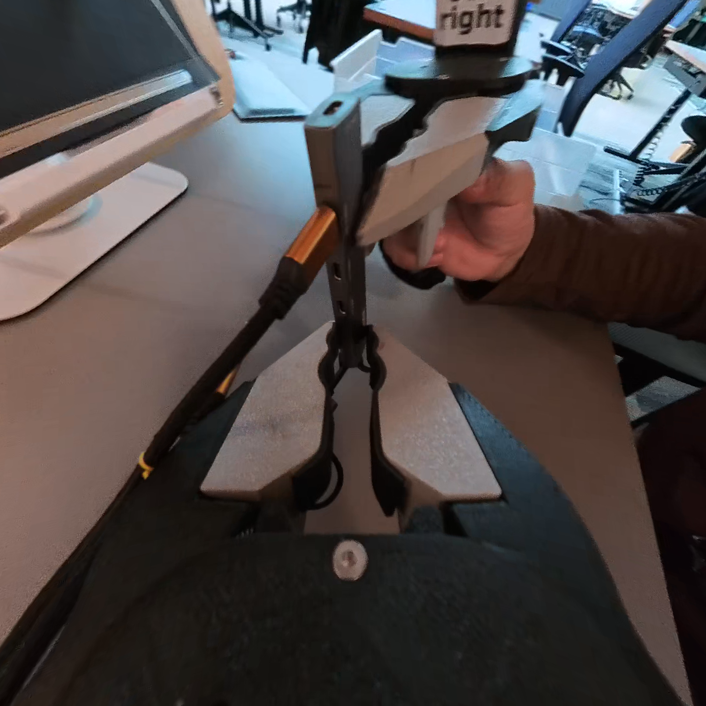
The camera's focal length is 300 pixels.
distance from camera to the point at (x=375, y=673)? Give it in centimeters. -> It's 3.9 cm away.
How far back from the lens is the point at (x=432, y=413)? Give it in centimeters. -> 8.4 cm.
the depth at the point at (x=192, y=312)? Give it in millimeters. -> Roughly 230 mm from the viewpoint.
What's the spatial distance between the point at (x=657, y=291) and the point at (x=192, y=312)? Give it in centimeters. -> They're about 40.8 cm apart.
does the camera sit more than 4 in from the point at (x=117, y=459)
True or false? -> True.
